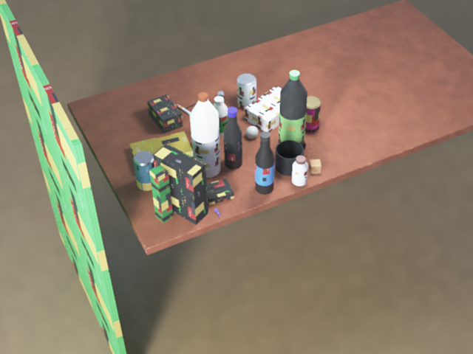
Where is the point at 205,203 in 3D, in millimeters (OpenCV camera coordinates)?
(-96, 83, 2370)

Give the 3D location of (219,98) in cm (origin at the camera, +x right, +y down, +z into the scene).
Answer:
(-5.6, -26.4, 259.1)

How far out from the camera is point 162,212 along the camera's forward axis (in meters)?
2.354

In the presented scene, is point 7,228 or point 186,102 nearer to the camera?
point 186,102

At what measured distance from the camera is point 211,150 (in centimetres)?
244.7

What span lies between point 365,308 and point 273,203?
2.506ft

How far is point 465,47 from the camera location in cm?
415.6

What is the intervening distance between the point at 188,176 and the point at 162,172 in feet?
0.250

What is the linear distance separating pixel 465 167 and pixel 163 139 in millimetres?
1564

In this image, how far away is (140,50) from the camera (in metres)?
4.181

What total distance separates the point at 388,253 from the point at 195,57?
1596mm

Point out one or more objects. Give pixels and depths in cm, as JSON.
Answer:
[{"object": "can", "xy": [143, 169], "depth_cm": 241.9}]

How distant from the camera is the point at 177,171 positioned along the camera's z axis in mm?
2268

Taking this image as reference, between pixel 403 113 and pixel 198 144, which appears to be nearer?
pixel 198 144

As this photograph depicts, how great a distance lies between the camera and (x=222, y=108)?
2597mm

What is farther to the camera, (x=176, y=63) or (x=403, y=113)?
(x=176, y=63)

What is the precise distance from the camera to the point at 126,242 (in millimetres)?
3223

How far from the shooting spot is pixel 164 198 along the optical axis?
2323 mm
